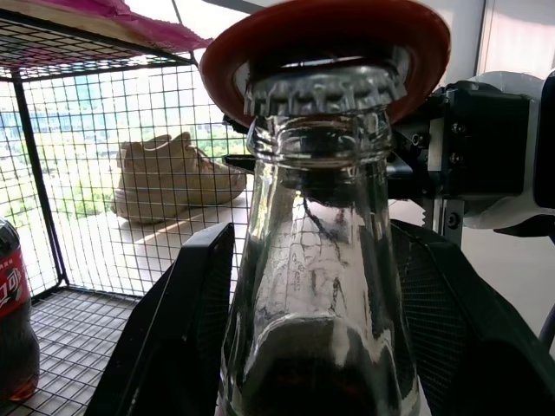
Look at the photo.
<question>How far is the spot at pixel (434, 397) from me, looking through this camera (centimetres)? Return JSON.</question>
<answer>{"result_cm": 6.8}</answer>
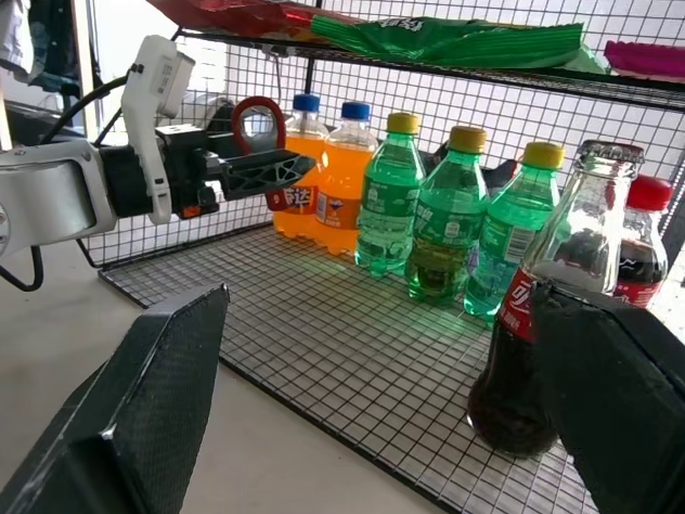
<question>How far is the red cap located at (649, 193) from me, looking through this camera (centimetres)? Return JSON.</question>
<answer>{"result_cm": 26.3}</answer>
